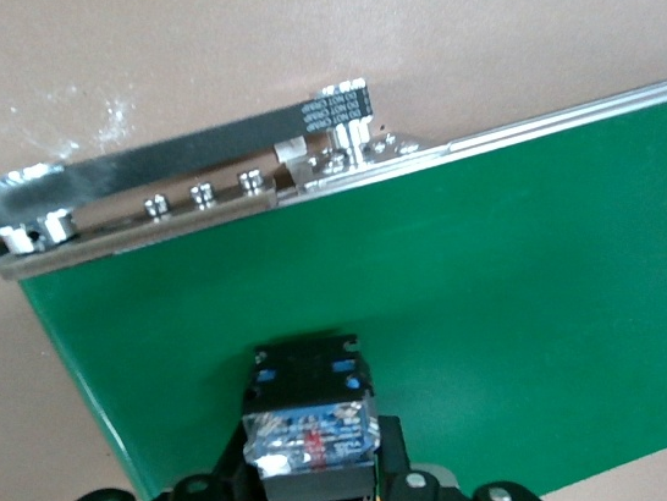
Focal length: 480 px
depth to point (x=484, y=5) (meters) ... 0.198
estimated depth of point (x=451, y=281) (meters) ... 0.157
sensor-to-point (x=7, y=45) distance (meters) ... 0.175
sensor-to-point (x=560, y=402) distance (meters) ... 0.179
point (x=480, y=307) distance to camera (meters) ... 0.162
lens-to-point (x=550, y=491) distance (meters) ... 0.190
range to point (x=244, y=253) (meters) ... 0.144
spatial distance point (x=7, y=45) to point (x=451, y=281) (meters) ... 0.178
